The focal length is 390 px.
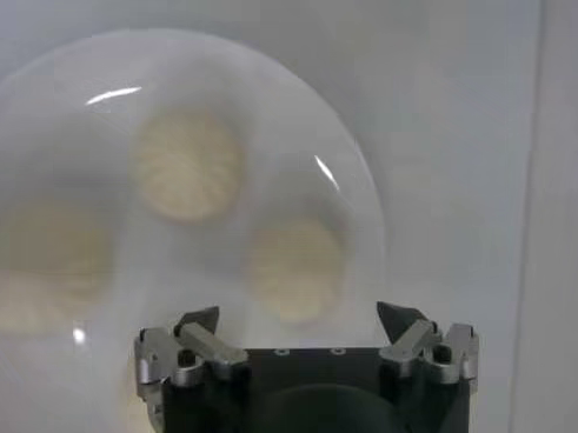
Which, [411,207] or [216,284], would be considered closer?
[216,284]

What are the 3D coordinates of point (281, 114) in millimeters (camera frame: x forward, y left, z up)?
(300, 6, 78)

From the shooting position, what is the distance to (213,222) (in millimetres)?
293

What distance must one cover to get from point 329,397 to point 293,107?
22.1 cm

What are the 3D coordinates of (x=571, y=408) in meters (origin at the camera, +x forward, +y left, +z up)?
(0.423, -0.311, -0.212)

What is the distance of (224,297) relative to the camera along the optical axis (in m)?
0.29

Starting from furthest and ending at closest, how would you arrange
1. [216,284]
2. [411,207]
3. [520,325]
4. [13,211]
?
[520,325], [411,207], [216,284], [13,211]

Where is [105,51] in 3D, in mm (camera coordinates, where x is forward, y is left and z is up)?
(251, 120, 108)

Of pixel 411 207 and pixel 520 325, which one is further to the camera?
pixel 520 325

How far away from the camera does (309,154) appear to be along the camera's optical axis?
12.22 inches

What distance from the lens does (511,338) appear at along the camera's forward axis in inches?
15.80

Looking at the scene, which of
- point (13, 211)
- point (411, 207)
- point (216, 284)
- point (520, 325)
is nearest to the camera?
point (13, 211)

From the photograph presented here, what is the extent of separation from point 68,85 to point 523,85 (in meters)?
0.42

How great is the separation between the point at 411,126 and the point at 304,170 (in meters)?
0.12

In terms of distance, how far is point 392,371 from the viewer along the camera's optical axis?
0.15 meters

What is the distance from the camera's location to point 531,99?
0.41m

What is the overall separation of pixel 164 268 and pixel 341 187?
0.15 m

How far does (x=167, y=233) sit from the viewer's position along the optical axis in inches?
11.10

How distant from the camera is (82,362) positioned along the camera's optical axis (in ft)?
0.86

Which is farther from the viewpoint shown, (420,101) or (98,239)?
(420,101)

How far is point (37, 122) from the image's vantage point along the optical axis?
0.25 meters

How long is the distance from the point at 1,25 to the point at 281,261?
9.92 inches

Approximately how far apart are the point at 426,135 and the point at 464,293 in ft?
0.52
